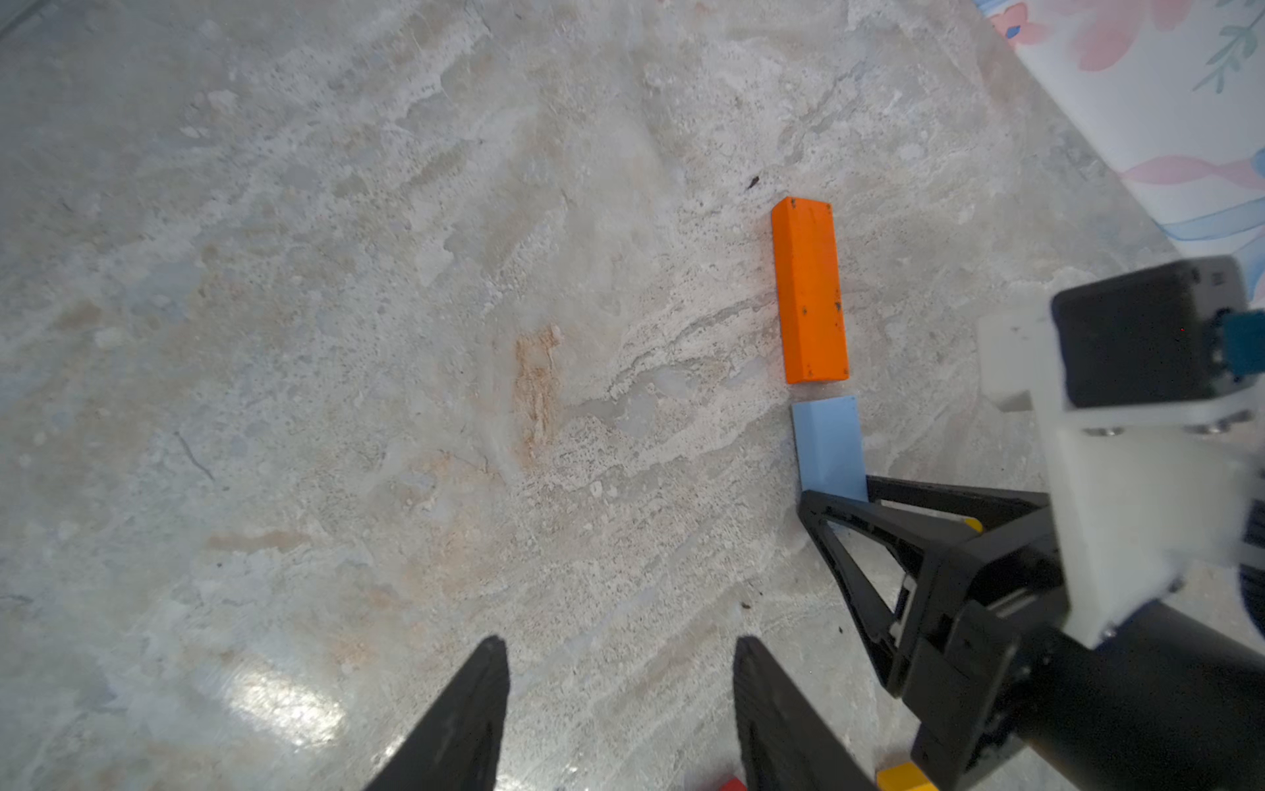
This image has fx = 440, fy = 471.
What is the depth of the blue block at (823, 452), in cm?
23.0
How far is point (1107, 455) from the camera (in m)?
0.121
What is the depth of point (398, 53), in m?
0.183
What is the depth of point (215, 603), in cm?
14.6
